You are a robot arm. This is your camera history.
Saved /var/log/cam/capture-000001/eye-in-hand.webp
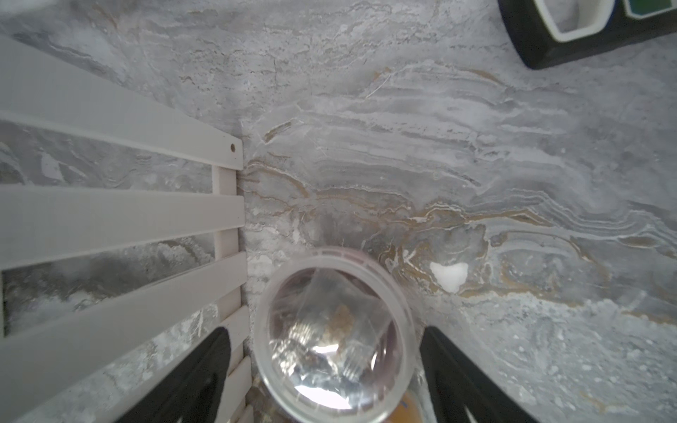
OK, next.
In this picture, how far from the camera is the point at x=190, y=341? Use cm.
19.2 cm
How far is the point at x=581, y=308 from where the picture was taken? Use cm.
13.4 cm
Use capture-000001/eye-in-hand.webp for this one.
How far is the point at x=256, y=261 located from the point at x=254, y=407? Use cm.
10.3 cm
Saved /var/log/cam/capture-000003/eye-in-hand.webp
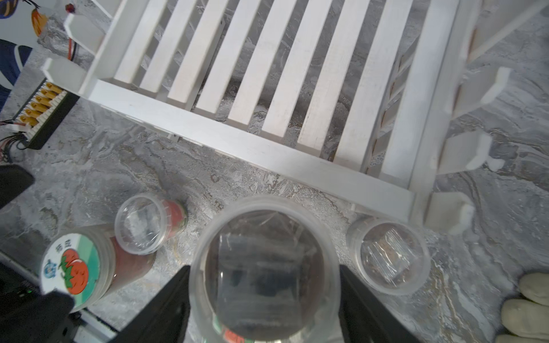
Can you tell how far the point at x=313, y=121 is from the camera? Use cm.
15.4 cm
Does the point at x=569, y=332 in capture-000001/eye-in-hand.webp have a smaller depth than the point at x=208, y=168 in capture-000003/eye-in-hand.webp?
yes
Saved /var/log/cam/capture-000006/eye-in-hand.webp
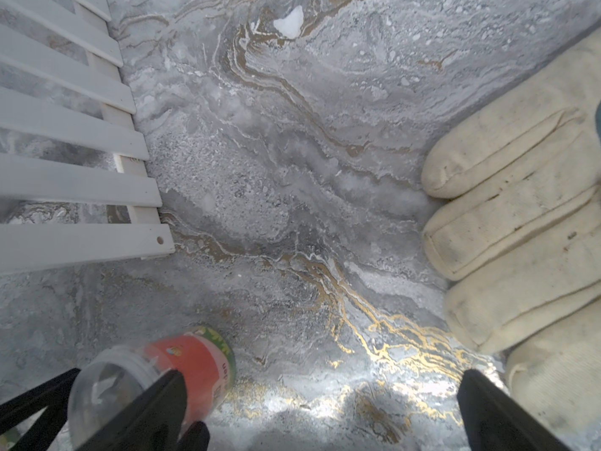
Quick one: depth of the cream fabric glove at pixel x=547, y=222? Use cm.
12.8 cm
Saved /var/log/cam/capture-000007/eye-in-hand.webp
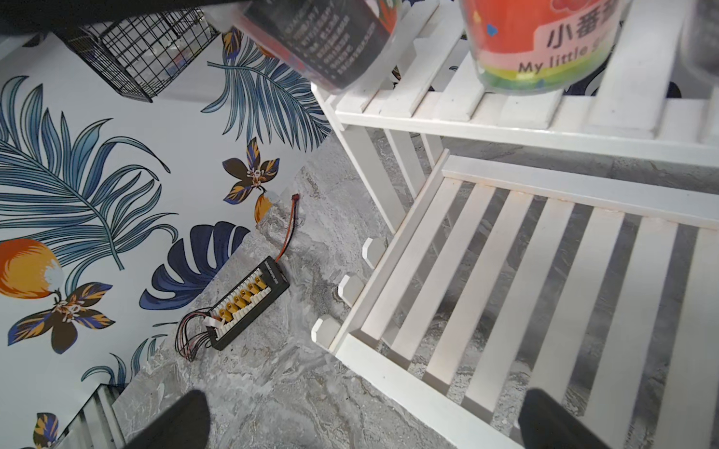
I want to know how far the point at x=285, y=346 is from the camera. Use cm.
45.1 cm
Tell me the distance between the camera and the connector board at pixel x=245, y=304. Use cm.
50.7 cm
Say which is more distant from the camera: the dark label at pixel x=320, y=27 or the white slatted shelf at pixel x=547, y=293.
the white slatted shelf
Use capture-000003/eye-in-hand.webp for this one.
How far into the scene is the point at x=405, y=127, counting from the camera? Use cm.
14.3 cm
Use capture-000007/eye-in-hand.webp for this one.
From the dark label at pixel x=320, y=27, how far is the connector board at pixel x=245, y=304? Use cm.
45.1 cm
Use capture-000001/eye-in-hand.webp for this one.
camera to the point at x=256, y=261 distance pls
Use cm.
17.8 cm
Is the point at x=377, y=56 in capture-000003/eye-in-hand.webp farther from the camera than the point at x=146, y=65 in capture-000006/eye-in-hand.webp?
no
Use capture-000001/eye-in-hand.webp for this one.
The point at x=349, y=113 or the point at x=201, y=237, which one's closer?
the point at x=349, y=113
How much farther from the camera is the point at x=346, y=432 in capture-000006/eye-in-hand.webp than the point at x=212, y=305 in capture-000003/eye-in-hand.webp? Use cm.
9.1 cm
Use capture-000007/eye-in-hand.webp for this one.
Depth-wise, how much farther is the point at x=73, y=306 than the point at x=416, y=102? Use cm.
33.8 cm
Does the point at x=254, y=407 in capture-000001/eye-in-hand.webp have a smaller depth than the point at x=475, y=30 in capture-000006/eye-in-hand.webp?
no
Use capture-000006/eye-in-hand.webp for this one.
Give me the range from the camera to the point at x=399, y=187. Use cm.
16.0 cm
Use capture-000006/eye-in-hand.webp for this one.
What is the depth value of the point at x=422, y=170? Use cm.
15.4 cm
